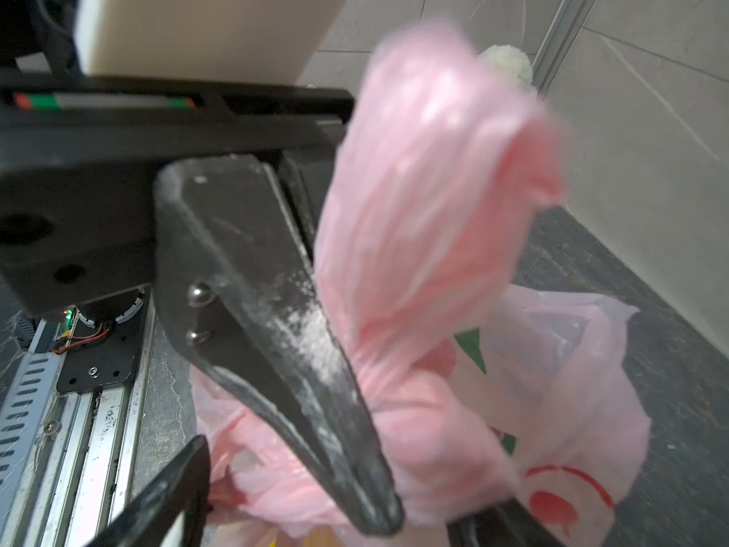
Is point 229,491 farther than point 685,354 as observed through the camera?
No

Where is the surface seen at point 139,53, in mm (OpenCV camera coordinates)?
(-46, -42, 57)

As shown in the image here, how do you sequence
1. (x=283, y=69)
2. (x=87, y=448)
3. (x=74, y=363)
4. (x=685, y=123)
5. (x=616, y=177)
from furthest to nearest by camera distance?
(x=616, y=177)
(x=685, y=123)
(x=74, y=363)
(x=87, y=448)
(x=283, y=69)

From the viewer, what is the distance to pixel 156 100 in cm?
6.2

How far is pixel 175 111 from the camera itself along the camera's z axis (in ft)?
0.200

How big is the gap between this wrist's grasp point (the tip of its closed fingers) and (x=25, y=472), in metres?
0.342

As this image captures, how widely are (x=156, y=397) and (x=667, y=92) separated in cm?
77.8

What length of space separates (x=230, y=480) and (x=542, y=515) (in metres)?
0.122

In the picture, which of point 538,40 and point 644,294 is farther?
point 538,40

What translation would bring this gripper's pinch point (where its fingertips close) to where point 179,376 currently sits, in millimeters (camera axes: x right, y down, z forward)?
(-191, 54, 216)

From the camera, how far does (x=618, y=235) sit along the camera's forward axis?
1.876ft

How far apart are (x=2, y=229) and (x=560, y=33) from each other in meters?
0.811

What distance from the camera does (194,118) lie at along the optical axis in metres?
0.062

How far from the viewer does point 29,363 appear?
0.289 meters

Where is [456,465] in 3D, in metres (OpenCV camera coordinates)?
(0.017, 0.034, 0.061)

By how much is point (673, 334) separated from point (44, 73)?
62.7cm

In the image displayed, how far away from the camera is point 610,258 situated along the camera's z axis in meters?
0.544

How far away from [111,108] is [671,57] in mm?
704

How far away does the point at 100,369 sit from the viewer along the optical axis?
0.293 m

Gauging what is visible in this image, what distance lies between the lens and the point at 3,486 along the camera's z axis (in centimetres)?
22.8

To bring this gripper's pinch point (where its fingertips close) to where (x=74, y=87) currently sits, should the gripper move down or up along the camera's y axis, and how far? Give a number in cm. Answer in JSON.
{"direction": "up", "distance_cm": 8.4}

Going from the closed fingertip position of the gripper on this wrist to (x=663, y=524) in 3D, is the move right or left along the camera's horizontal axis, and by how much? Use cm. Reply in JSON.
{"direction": "right", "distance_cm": 27.5}

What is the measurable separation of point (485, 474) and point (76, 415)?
1.253 ft

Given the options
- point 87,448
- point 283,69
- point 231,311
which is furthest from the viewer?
point 87,448

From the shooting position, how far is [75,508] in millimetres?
230

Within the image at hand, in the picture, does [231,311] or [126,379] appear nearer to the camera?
[231,311]

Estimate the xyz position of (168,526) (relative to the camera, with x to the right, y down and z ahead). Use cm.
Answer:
(-4.5, 5.4, 6.5)
